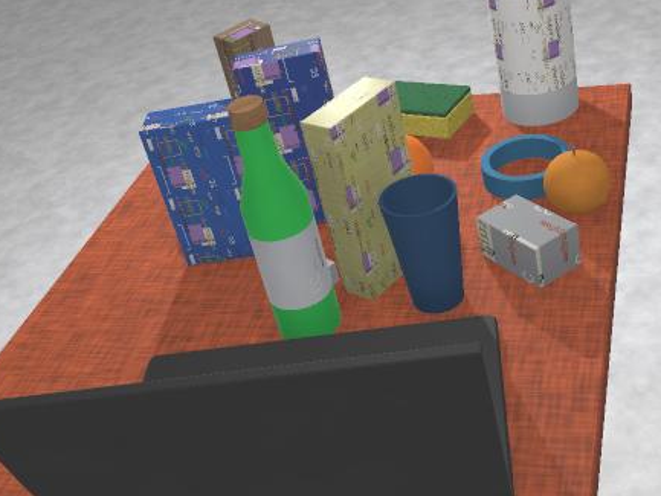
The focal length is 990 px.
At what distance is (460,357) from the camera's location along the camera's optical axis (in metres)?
0.544

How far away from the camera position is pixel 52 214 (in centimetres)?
264.2

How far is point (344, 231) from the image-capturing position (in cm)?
90.0

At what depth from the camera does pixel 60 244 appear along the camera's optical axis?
2.497m

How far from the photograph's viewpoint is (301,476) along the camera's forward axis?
649 millimetres

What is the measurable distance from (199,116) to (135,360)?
0.799 feet

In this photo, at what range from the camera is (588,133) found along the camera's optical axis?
1095mm

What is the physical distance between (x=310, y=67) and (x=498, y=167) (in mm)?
246

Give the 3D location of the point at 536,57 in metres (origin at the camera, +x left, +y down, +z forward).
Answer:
(-0.225, -0.209, 1.085)

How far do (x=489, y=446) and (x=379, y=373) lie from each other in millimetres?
106

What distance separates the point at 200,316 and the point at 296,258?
16.8 cm

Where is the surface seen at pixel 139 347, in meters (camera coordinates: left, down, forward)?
(0.185, 0.096, 0.954)

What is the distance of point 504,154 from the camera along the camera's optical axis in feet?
3.524

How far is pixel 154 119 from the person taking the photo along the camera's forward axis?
3.215ft

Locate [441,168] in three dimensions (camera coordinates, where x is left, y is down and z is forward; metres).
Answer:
(-0.124, -0.088, 1.103)

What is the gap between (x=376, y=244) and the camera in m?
0.914

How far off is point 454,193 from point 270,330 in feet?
0.728
